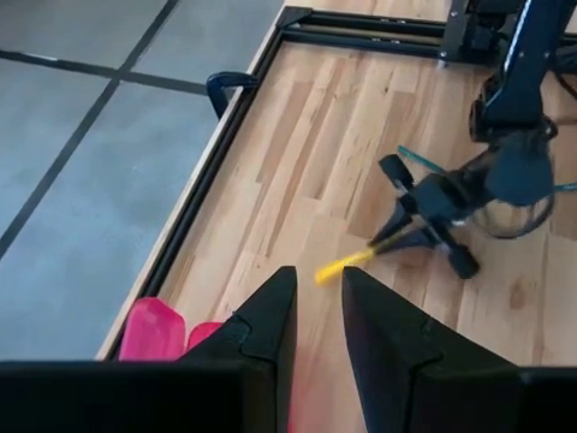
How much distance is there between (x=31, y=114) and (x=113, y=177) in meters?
0.750

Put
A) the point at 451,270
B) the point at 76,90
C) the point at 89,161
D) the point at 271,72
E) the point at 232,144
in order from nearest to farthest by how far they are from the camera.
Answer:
the point at 451,270, the point at 232,144, the point at 271,72, the point at 89,161, the point at 76,90

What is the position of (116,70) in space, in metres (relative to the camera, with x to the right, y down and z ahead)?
(-0.975, -0.826, 2.193)

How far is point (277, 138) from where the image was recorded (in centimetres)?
68.0

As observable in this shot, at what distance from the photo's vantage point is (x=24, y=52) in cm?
240.7

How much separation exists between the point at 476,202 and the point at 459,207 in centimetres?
3.5

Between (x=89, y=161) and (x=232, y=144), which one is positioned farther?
(x=89, y=161)

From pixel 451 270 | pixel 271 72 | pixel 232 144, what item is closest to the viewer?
pixel 451 270

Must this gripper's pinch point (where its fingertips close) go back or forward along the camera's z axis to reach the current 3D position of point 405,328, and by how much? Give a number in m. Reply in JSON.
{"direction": "back", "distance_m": 0.038}

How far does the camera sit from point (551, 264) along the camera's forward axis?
0.511 metres

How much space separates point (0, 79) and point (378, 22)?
97.34 inches

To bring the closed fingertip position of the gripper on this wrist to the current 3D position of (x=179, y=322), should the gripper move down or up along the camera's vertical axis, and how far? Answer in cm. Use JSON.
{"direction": "down", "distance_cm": 11.1}

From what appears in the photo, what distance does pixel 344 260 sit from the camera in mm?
555

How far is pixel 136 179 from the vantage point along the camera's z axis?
1778mm

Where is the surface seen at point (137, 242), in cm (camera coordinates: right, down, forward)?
(-62.5, 10.7, 161.1)

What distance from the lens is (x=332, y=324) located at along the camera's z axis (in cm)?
51.6

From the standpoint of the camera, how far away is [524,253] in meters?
0.523

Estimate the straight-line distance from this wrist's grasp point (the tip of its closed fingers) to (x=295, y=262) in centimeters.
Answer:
45.9

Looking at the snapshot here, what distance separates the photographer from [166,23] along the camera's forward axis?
2.351 meters

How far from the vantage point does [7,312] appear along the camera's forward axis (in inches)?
60.17

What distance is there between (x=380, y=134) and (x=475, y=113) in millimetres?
192

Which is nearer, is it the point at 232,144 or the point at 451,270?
the point at 451,270

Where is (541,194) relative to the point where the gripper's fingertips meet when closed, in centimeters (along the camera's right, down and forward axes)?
(24.9, -4.3, 28.6)

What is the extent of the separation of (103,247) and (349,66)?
1317mm

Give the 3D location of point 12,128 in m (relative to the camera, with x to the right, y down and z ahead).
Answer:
(-1.477, -0.473, 2.068)

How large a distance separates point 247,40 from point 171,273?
1.904m

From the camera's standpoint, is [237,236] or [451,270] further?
[237,236]
